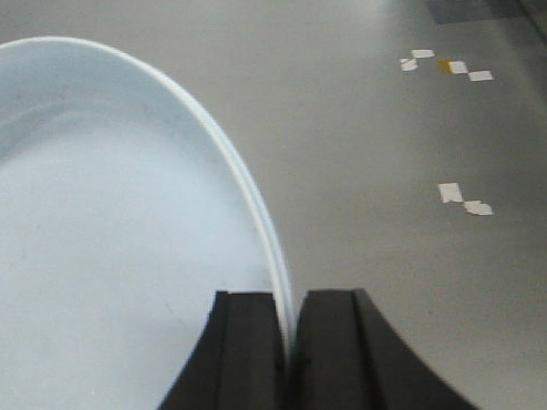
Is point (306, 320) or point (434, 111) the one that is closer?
point (306, 320)

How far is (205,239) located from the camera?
6.06 inches

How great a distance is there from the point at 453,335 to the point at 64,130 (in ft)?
3.720

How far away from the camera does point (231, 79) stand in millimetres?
1898

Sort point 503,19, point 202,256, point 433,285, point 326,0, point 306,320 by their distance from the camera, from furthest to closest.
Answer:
point 326,0 → point 503,19 → point 433,285 → point 202,256 → point 306,320

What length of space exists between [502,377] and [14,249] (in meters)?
1.115

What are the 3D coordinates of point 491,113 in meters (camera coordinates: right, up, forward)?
(0.651, 0.274, 1.622)

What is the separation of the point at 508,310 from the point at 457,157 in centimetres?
48.3

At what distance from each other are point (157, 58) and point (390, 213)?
113.6 cm

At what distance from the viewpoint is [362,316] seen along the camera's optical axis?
100 mm

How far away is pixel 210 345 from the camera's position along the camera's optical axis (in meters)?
0.095

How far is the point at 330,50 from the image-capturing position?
1938mm

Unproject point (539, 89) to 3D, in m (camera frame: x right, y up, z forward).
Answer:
(0.781, 0.340, 1.585)

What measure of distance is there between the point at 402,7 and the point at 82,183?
2.131m

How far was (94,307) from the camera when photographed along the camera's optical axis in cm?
17.1

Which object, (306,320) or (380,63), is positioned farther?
(380,63)

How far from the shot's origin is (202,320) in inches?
5.95

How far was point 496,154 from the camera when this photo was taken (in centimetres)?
151.0

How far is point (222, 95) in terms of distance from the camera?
1.845 meters

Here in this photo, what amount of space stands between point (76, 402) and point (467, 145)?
5.000 ft

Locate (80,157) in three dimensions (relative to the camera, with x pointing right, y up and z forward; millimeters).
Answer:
(-60, 15, 173)

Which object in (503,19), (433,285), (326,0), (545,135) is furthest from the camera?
(326,0)

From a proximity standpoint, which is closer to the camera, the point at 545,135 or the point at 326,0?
the point at 545,135
